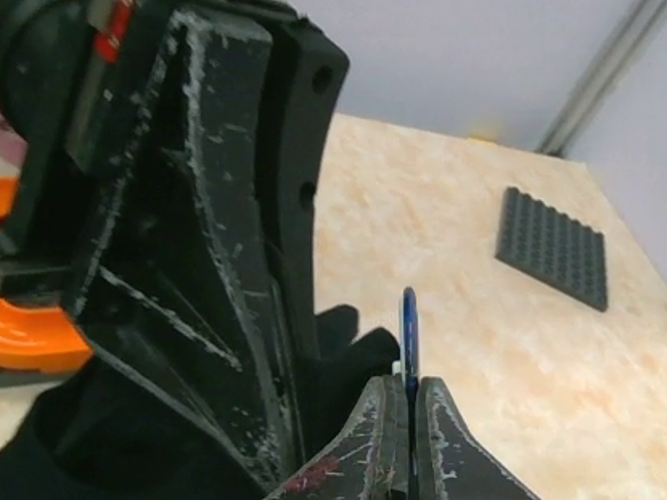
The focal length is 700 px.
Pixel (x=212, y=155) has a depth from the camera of 17.4 centimetres.
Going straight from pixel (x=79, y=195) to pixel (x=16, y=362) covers 23.8 centimetres.
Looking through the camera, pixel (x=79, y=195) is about 20.1 centimetres away.
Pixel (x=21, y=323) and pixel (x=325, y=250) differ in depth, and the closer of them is pixel (x=21, y=323).
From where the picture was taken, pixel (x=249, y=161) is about 18.3 centimetres away.
